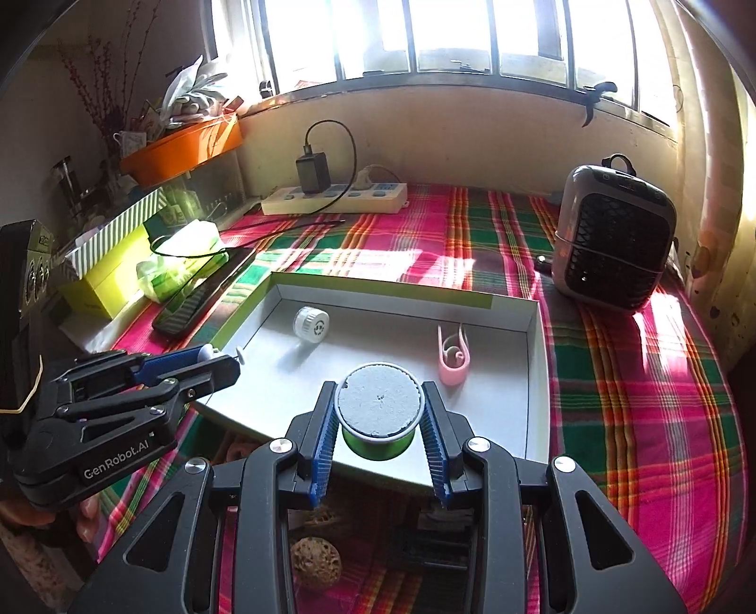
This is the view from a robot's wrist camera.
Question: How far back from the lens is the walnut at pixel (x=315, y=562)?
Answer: The walnut at pixel (x=315, y=562) sits about 0.100 m away.

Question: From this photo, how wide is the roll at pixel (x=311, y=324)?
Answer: Around 0.030 m across.

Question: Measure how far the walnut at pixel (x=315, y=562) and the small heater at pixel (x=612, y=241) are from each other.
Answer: Just about 0.302 m.

